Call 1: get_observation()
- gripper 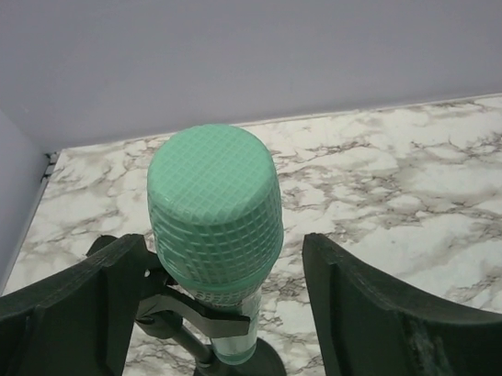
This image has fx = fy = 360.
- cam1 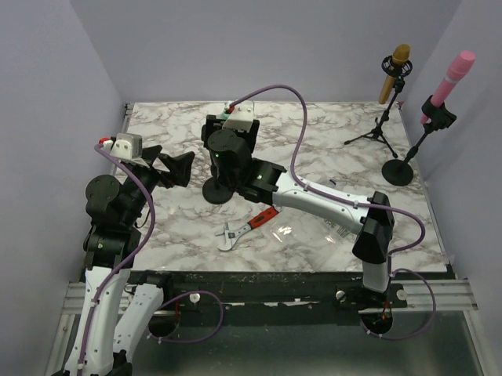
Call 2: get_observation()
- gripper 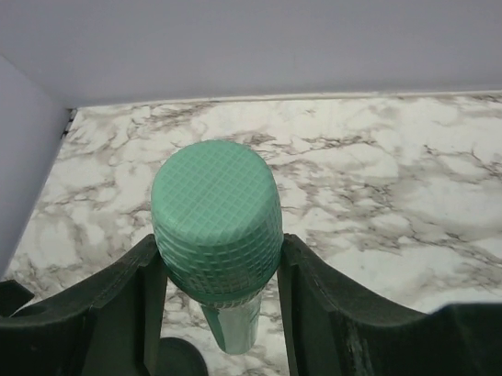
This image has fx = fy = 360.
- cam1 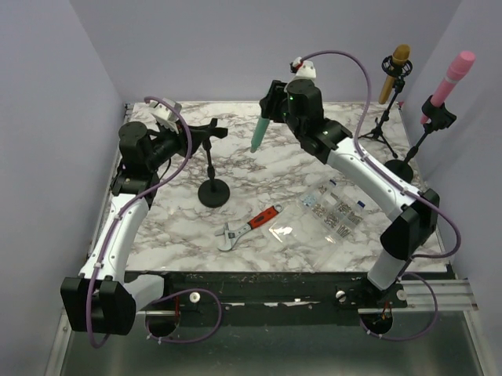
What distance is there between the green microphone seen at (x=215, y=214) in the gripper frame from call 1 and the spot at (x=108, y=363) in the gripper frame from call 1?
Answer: 2.3 inches
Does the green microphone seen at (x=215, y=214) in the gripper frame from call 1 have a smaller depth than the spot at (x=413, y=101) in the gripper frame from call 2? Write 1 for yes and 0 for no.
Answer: 1
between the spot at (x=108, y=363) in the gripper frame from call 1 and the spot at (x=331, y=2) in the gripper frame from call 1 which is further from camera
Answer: the spot at (x=331, y=2) in the gripper frame from call 1
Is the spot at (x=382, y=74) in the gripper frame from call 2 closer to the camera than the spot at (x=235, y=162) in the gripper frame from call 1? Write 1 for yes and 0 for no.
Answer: 0
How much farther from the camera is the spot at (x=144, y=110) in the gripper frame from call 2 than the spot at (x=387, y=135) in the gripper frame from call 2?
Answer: 6.7 inches
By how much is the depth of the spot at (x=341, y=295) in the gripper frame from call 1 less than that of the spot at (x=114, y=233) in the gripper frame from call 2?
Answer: 18.6 inches
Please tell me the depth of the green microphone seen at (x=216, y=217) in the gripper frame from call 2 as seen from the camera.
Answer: 3.7 inches
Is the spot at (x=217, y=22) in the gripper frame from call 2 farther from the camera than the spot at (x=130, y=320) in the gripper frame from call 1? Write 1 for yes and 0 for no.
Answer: 1
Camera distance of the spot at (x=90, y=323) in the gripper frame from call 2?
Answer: 2.6 inches
